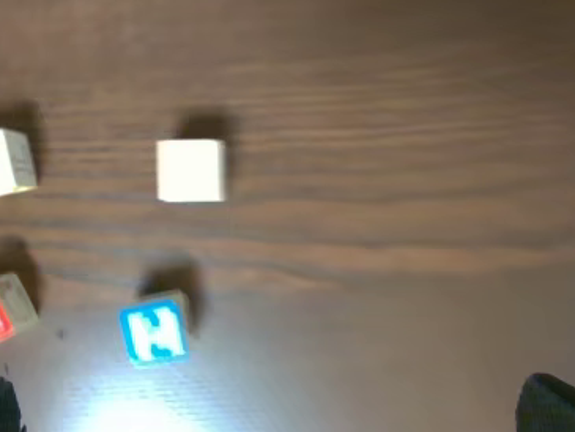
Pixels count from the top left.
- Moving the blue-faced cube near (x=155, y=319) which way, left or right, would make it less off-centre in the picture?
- right
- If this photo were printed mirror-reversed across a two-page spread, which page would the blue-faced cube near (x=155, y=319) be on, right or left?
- right
